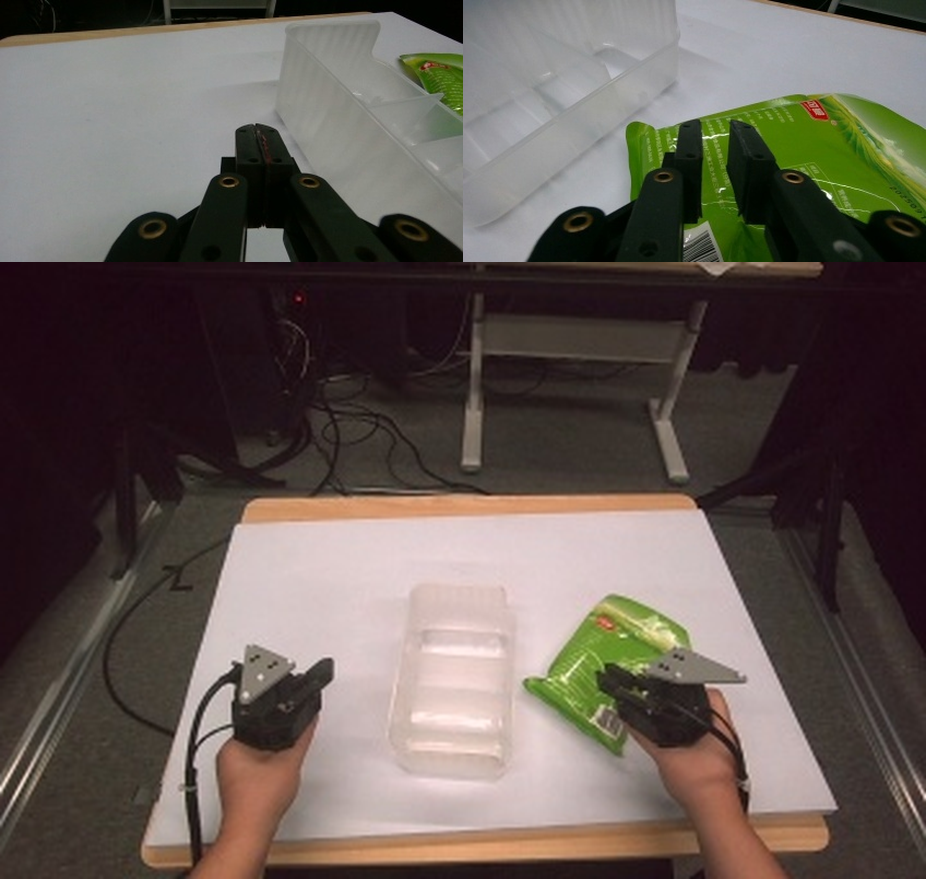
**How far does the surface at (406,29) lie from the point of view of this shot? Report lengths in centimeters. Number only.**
50.3

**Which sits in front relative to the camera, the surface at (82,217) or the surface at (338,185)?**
surface at (82,217)

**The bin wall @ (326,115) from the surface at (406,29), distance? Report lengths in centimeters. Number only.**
47.6

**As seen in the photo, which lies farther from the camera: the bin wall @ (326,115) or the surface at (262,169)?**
bin wall @ (326,115)

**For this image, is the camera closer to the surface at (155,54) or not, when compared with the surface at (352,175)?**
No

